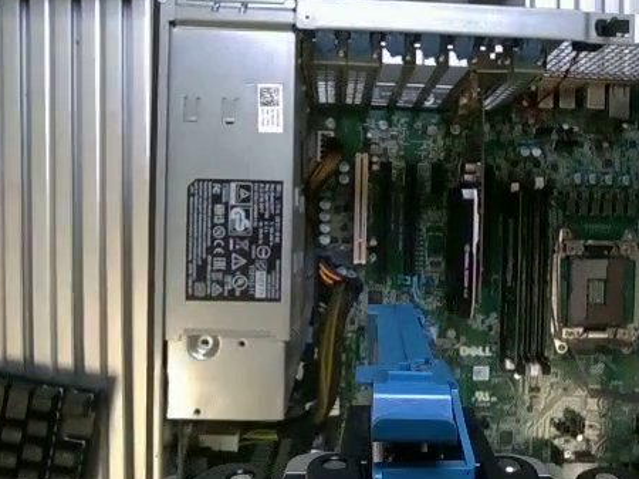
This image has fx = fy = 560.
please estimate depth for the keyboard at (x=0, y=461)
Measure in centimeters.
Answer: 44.1 centimeters
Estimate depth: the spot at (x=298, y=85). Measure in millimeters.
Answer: 319 millimeters
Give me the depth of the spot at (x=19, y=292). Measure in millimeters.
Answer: 478 millimeters
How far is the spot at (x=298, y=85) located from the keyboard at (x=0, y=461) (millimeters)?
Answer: 366 millimeters
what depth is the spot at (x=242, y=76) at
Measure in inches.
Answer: 11.8 inches
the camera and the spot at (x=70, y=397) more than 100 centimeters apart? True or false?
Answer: false
